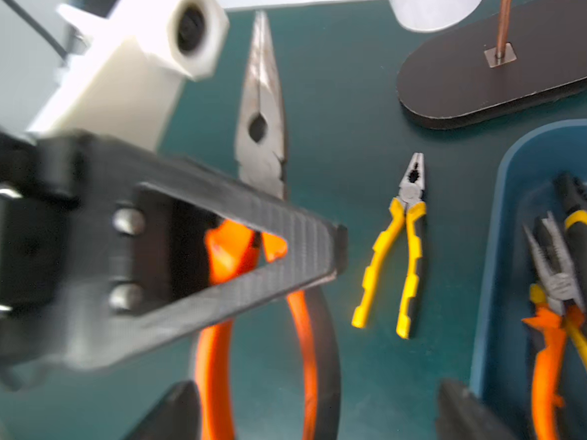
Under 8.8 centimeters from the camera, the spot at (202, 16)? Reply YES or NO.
NO
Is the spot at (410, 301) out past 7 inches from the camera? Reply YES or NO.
YES
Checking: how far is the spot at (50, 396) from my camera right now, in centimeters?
I'd say 44.8 centimeters.
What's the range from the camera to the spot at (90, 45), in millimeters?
It's 122 millimeters away.
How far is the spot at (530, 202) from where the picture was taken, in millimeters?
Depth: 283 millimeters.
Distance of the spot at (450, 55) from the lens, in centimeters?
Around 38.6 centimeters.
